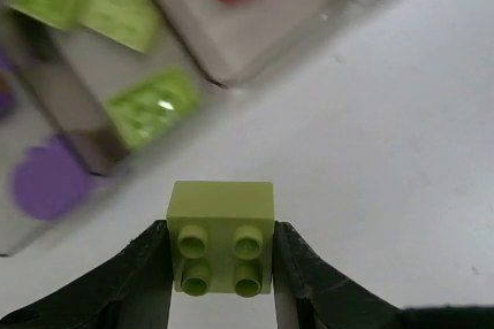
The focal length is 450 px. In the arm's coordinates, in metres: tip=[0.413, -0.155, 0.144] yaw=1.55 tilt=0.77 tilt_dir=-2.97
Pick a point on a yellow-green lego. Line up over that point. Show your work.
Yellow-green lego: at (221, 215)
Where the gripper would land: (221, 230)
Offset right in the picture ≈ 0.005 m
Offset up in the picture ≈ 0.008 m
Picture right, in the arm's axes = (cos(yaw), sin(yaw)) = (cos(1.55), sin(1.55)) = (0.021, 1.000)
Picture up, in the arm's axes = (-sin(yaw), cos(yaw)) = (-1.000, 0.021)
Move = offset right * picture right + offset up * picture up = 0.005 * (0.021, 1.000) + 0.008 * (-1.000, 0.021) = (-0.008, 0.005) m
Goal = tip + move = (0.413, -0.155) + (-0.008, 0.005) = (0.405, -0.150) m
Distance to move = sqrt((-0.008)^2 + 0.005^2) = 0.009 m
Lined up to begin with (within 0.02 m)? 0.009 < 0.02, so yes
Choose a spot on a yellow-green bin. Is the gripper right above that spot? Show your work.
Yellow-green bin: at (145, 106)
Where the gripper would land: (221, 230)
Offset right in the picture ≈ -0.065 m
Offset up in the picture ≈ 0.045 m
Picture right, in the arm's axes = (cos(yaw), sin(yaw)) = (cos(1.55), sin(1.55)) = (0.021, 1.000)
Picture up, in the arm's axes = (-sin(yaw), cos(yaw)) = (-1.000, 0.021)
Move = offset right * picture right + offset up * picture up = -0.065 * (0.021, 1.000) + 0.045 * (-1.000, 0.021) = (-0.046, -0.064) m
Goal = tip + move = (0.413, -0.155) + (-0.046, -0.064) = (0.367, -0.219) m
Distance to move = sqrt((-0.046)^2 + (-0.064)^2) = 0.079 m
Lined up (within 0.02 m)? 0.079 >= 0.02, so no
